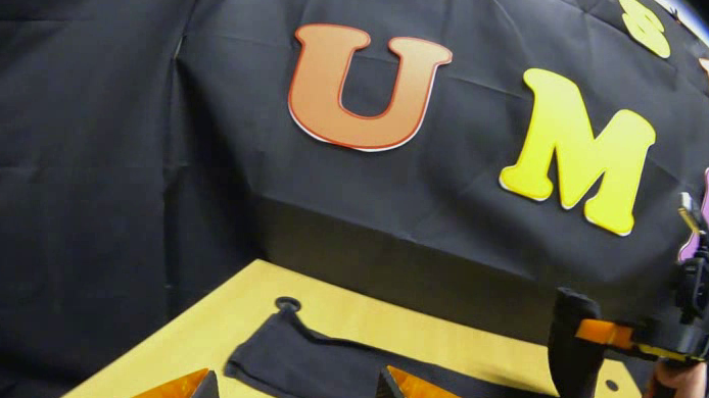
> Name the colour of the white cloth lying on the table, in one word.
Black
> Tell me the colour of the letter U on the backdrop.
The letter U is orange.
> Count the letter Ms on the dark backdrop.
There is one letter M.
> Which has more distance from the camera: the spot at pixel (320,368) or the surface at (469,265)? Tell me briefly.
The surface at (469,265) is further away.
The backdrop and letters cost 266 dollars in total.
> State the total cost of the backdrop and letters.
266 dollars
